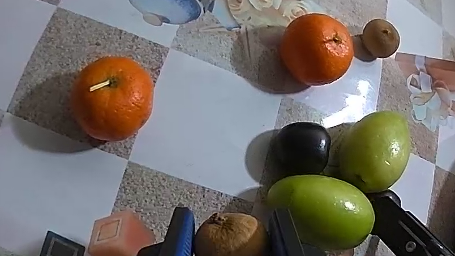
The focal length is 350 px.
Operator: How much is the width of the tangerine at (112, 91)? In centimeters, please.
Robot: 3.6 centimeters
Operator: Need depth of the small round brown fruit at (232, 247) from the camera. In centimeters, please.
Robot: 10.7 centimeters
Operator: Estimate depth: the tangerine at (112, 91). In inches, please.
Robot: 5.3 inches
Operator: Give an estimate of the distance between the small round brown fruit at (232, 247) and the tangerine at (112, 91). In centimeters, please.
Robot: 7.6 centimeters
